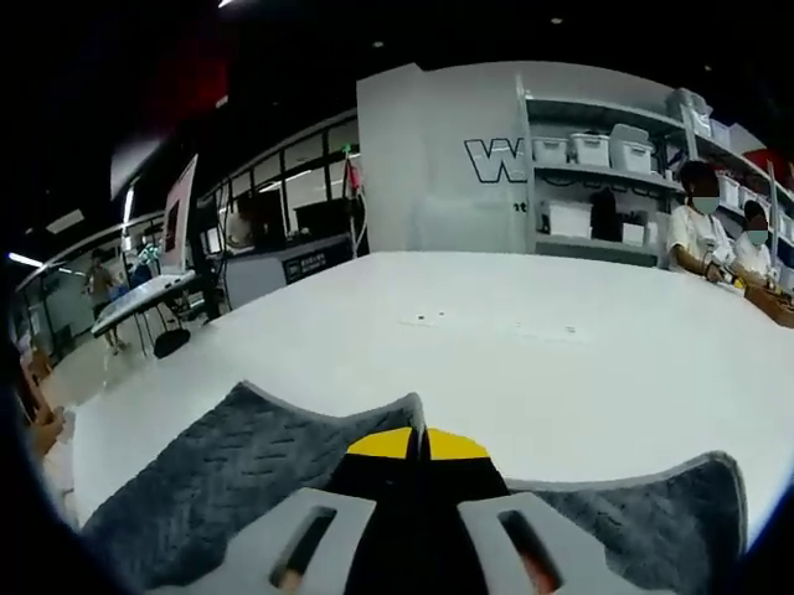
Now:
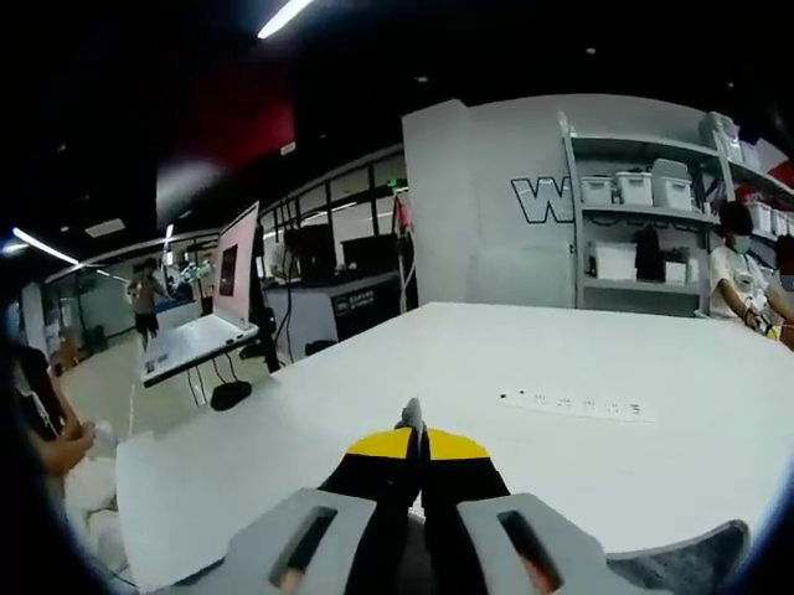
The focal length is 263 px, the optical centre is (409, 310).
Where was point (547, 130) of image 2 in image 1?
[504, 94]
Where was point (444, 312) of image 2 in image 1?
[383, 259]
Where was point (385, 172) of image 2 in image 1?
[339, 138]
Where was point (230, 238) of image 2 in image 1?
[174, 196]
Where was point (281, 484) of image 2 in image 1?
[199, 405]
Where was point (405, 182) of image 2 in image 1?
[357, 147]
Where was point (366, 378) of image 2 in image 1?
[295, 313]
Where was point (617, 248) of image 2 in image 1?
[571, 207]
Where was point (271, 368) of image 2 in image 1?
[210, 316]
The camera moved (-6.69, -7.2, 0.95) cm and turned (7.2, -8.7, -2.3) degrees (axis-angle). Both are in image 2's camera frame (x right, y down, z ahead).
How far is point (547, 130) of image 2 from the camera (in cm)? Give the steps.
Match in image 1: (504, 94)
Lens distortion: too large to triangulate
Depth by eye ≈ 181.6 cm
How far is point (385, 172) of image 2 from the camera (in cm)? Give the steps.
Match in image 1: (339, 138)
Lens distortion: too large to triangulate
Depth by eye ≈ 342.8 cm
